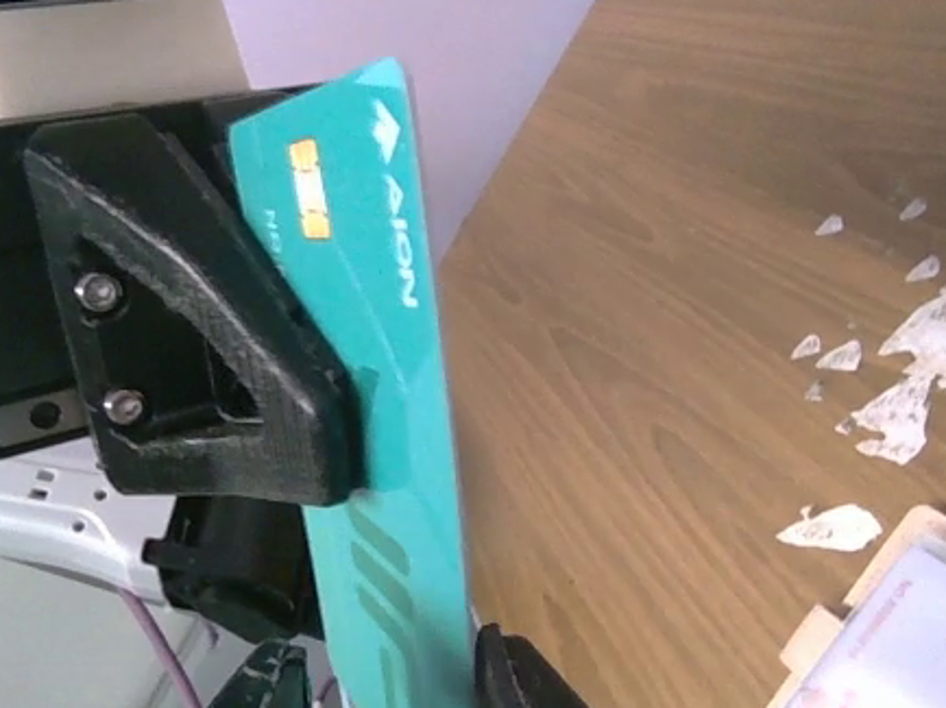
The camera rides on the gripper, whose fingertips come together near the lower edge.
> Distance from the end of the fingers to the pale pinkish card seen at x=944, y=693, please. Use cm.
19.4
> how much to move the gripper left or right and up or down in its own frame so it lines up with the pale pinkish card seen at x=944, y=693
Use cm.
right: 14.3, then down: 9.5
